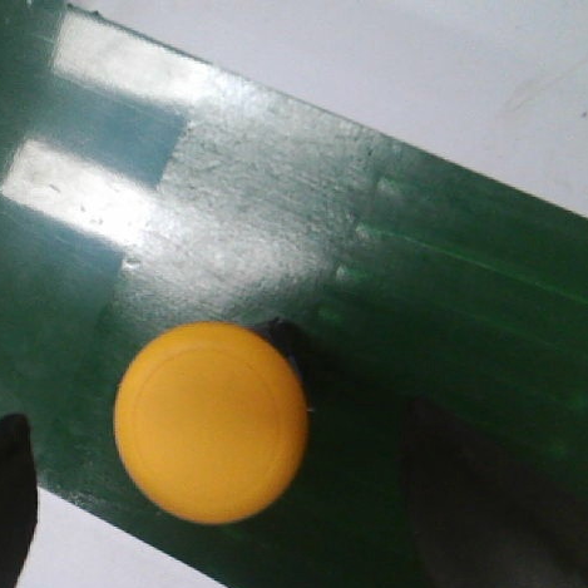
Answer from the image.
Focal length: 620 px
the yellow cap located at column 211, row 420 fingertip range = 1.6 centimeters
